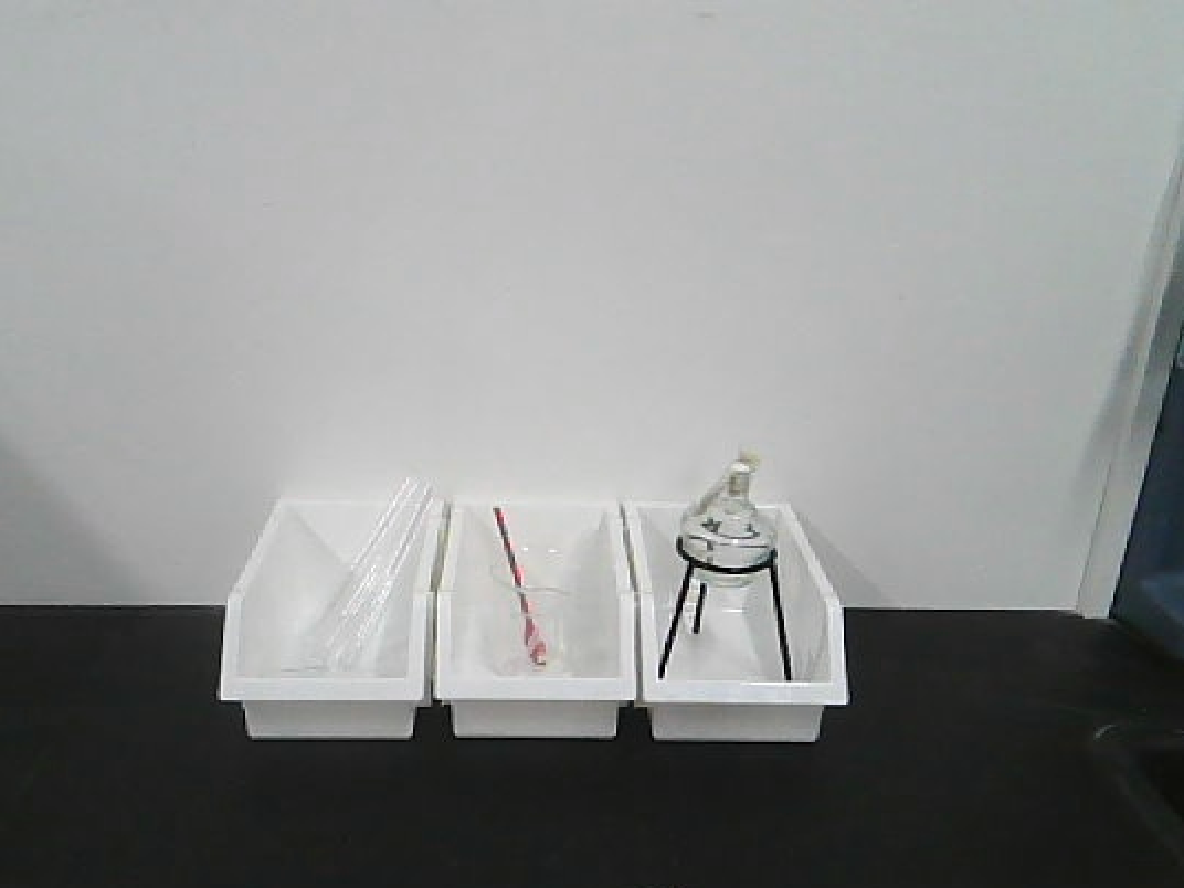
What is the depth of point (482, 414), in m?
0.980
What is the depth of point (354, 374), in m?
0.960
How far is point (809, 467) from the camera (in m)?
0.993
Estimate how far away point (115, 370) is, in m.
0.968
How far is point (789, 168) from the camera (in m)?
0.892
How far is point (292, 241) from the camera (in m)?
0.913
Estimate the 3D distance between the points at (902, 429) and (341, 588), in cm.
53.4
